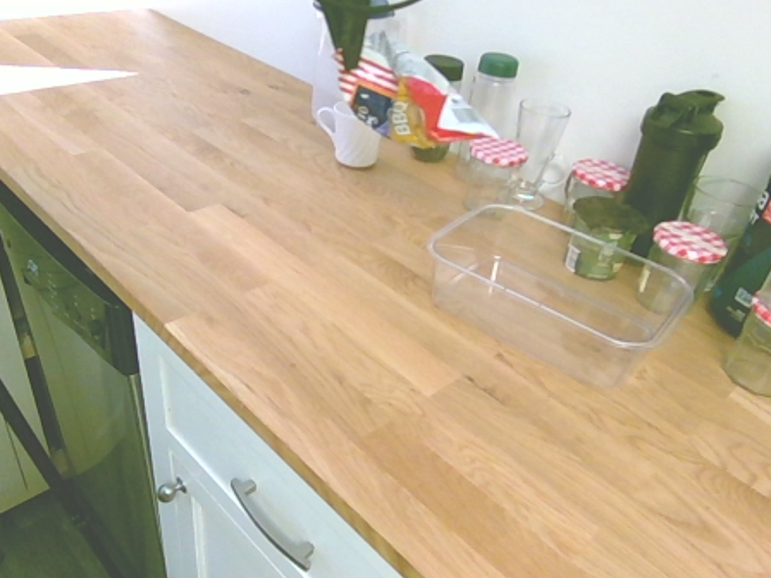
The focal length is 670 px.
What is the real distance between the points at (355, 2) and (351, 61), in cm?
5.6
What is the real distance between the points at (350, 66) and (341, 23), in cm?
4.0
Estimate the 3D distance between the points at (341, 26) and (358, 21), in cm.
1.7
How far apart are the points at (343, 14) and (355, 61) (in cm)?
4.7
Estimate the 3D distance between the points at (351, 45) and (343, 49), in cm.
1.0
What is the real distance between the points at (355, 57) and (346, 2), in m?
0.055
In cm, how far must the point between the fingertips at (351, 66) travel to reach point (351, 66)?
1.2
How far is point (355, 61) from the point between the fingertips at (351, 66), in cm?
1.2
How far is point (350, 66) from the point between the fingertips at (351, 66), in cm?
1.4
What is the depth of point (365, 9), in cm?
61.7
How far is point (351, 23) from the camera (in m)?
0.614
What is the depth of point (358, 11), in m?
0.612
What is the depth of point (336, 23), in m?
0.626
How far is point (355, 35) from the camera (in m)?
0.628
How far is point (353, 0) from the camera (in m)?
0.599
